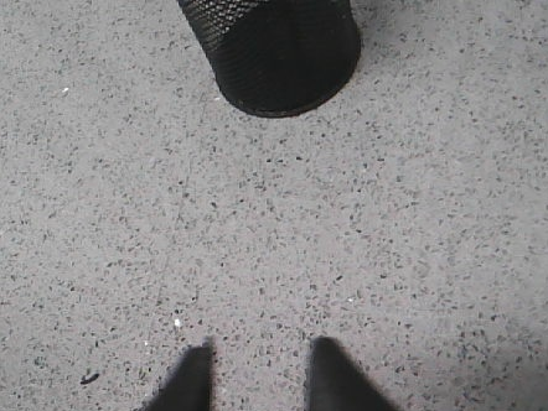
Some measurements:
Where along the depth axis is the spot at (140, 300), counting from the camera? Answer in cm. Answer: 29.6 centimeters
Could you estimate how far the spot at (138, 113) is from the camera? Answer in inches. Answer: 13.8 inches
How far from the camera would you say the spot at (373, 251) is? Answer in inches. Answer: 10.9 inches
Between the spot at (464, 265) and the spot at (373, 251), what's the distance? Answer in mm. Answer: 39 millimeters
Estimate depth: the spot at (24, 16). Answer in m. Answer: 0.413 meters
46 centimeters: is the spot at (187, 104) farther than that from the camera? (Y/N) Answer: N
